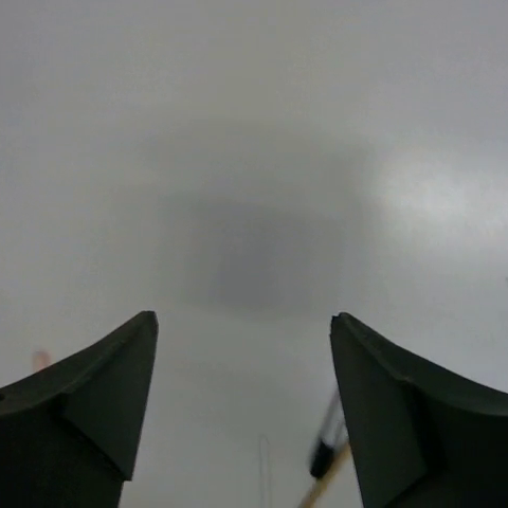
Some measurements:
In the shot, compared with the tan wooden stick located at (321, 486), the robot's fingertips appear higher.
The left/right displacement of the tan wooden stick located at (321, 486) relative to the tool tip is 0.064 meters right.
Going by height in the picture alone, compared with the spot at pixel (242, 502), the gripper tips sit higher.
